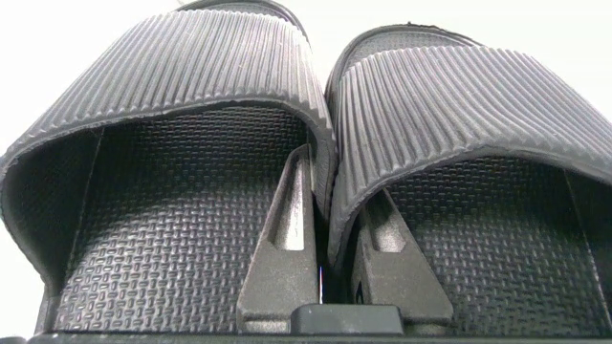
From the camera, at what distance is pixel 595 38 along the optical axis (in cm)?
43.6
